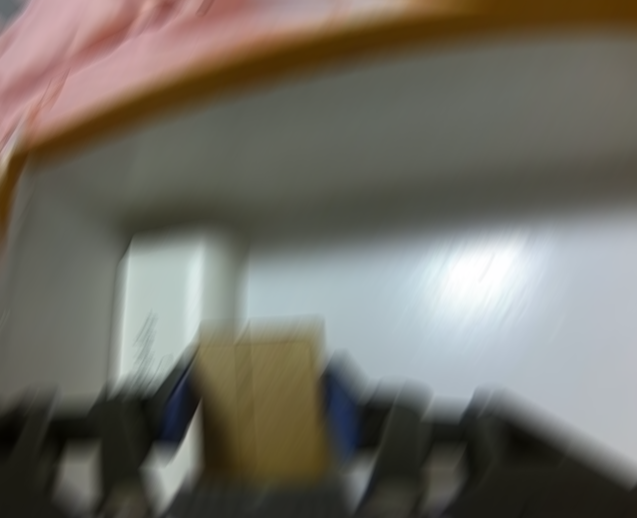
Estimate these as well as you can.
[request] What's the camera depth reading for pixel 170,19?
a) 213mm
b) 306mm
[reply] b
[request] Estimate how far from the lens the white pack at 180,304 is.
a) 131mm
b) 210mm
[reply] b
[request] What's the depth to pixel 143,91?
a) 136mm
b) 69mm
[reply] a
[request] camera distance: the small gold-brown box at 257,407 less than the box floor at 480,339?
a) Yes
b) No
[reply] a
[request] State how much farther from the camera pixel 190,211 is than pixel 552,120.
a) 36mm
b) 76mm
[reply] b
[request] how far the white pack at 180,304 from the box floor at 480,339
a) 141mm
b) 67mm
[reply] a
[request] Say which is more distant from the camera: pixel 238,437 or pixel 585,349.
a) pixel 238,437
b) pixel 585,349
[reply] b
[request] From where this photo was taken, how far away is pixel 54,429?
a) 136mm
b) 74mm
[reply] b
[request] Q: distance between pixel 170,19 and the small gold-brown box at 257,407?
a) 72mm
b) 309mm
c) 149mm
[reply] b
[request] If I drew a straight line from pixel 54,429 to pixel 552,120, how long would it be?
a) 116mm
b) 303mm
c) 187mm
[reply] c
